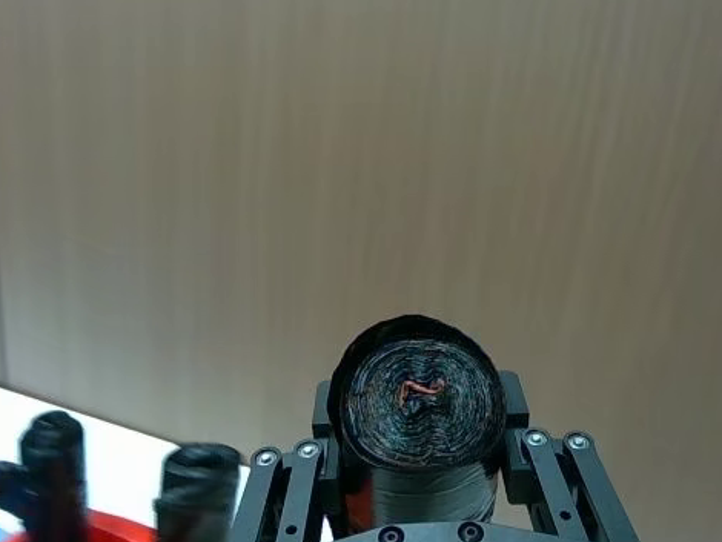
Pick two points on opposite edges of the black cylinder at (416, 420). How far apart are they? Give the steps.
True size ≈ 4.0 cm
Edges: (333, 428), (505, 412)
Size in pixels = sqrt((505 - 333)^2 + (428 - 412)^2) = 173 px
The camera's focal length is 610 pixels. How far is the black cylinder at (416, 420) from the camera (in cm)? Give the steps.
Depth = focal length * true size / size in pixels = 610 * 4.0 / 173 = 14.1 cm
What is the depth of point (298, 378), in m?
0.538
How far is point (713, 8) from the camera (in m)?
0.376
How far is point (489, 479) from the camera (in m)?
0.138
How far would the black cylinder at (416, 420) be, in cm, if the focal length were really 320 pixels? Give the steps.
Depth = focal length * true size / size in pixels = 320 * 4.0 / 173 = 7.4 cm
